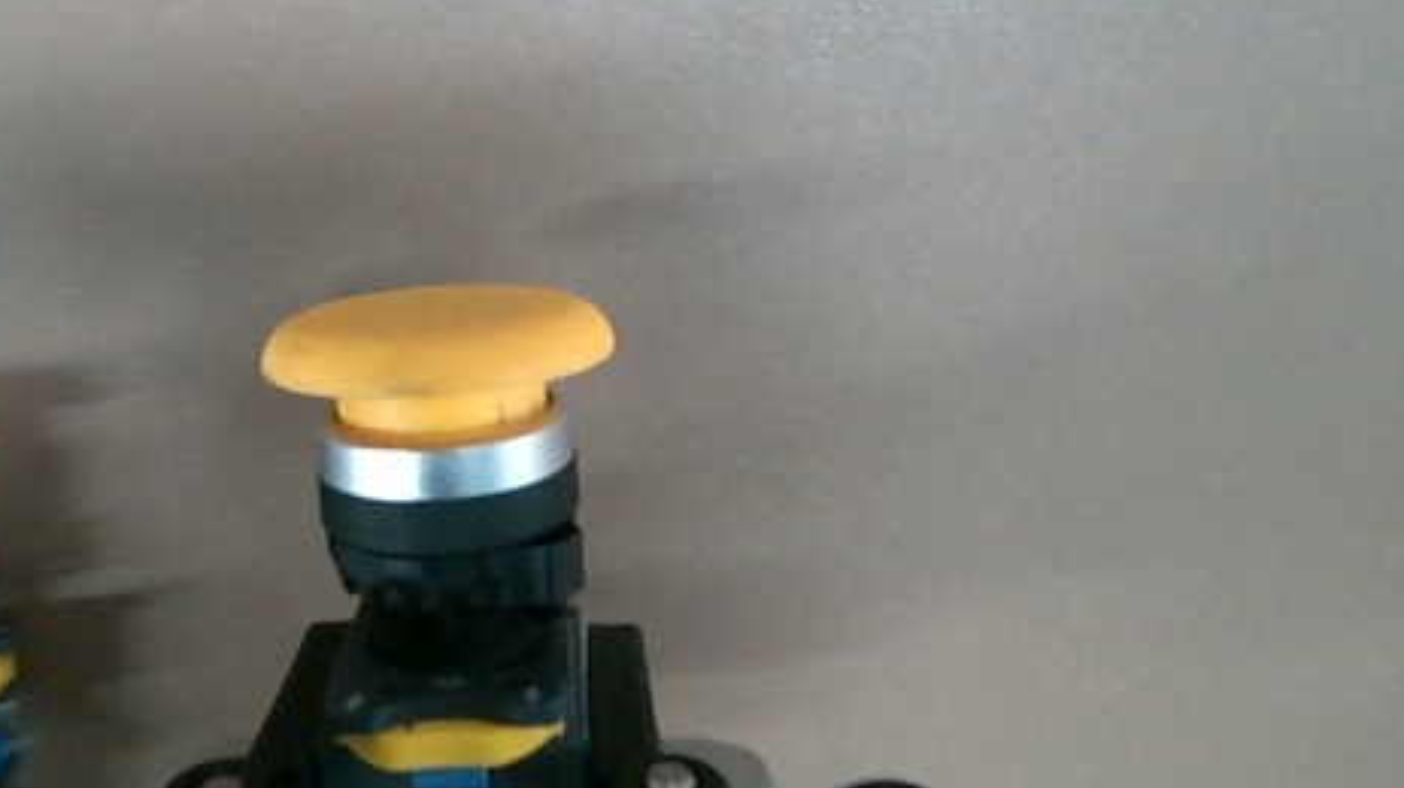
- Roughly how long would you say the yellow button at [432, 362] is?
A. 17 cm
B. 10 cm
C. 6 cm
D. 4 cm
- D
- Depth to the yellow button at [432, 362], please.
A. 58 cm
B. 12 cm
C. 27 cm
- B
